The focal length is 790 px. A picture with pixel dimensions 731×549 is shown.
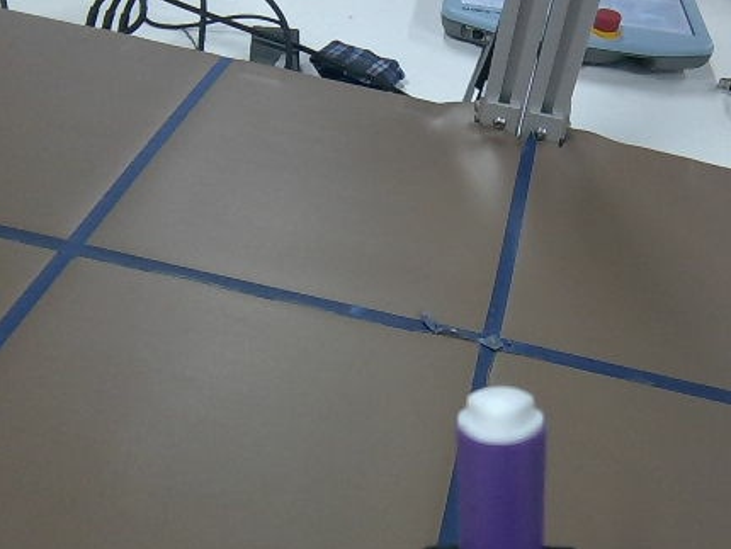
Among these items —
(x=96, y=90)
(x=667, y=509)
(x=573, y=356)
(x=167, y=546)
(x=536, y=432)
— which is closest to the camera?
(x=536, y=432)

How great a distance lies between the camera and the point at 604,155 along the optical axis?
57.9cm

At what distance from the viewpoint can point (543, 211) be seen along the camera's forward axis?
52.7 centimetres

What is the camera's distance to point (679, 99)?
800 mm

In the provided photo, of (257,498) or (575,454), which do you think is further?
(575,454)

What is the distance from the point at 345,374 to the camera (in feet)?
1.362

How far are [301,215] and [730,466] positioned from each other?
0.953 ft

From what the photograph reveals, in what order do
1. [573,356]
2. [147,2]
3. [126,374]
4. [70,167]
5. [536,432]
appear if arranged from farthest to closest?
[147,2]
[70,167]
[573,356]
[126,374]
[536,432]

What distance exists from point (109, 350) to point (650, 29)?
0.668 metres

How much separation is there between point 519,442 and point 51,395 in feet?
1.044

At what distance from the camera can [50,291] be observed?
44.5cm

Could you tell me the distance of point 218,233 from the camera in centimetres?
48.9

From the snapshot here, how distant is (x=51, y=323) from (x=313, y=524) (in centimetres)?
18.2

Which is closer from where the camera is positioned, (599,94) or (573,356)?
(573,356)

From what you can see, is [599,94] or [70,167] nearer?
[70,167]

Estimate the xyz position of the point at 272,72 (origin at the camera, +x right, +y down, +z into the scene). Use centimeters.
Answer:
(-7.1, -15.6, 62.9)

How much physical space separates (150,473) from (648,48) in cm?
67.2

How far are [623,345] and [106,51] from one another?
444 mm

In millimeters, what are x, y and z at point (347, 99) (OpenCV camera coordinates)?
(-13, -132, 609)

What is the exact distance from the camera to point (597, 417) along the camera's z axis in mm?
404

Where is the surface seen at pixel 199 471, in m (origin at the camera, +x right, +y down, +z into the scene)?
(-0.076, 0.091, 0.368)

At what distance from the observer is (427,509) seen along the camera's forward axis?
35.9 centimetres

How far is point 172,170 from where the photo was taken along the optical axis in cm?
53.0
